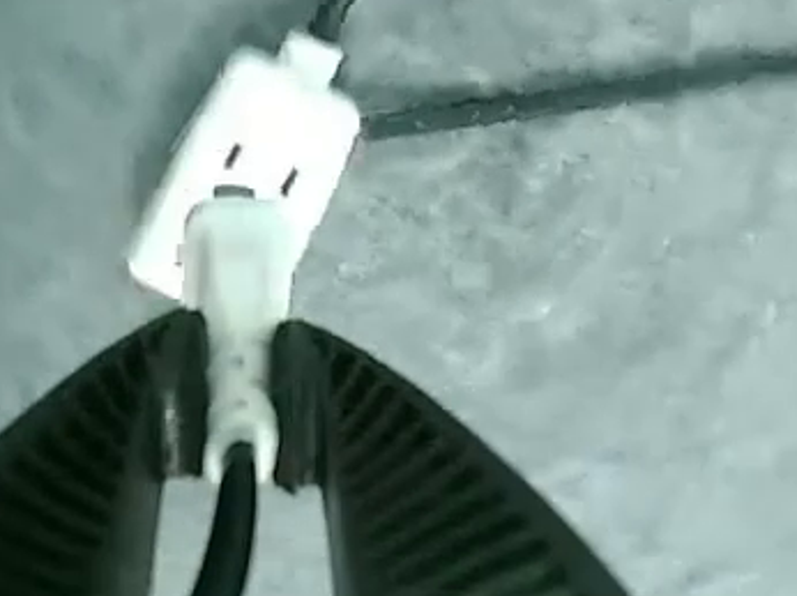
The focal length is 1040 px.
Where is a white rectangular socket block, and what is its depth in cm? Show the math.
Location: (272, 130)
Endpoints: (180, 139), (326, 208)
Size in pixels = sqrt((326 - 180)^2 + (208 - 139)^2) = 161 px
Physical size ≈ 3.1 cm
Depth = focal length * physical size / size in pixels = 1040 * 3.1 / 161 = 20.0 cm
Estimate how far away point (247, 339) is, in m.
0.126
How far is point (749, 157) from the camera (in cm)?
22.2
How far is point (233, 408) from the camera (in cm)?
11.7
